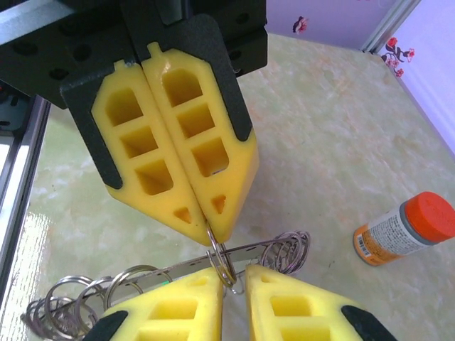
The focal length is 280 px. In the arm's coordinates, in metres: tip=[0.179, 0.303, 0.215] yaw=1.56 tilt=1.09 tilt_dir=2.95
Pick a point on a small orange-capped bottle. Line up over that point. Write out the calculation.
Small orange-capped bottle: pixel (421, 223)
Where the gripper would land: (234, 279)
Gap right in the image ≈ 0.233 m
Gap up in the image ≈ 0.093 m
Image right, in the arm's axes = (cos(yaw), sin(yaw)) = (cos(1.56), sin(1.56)) = (0.011, 1.000)
Image up, in the arm's axes = (-sin(yaw), cos(yaw)) = (-1.000, 0.011)
Move = gap right × image right + gap up × image up = 0.233 × (0.011, 1.000) + 0.093 × (-1.000, 0.011) = (-0.090, 0.234) m
New position = tip + move = (0.179, 0.303) + (-0.090, 0.234) = (0.089, 0.537) m
Distance to move = √((-0.090)² + 0.234²) = 0.251 m
Lined up already (within 0.02 m)? 0.251 ≥ 0.02, so no
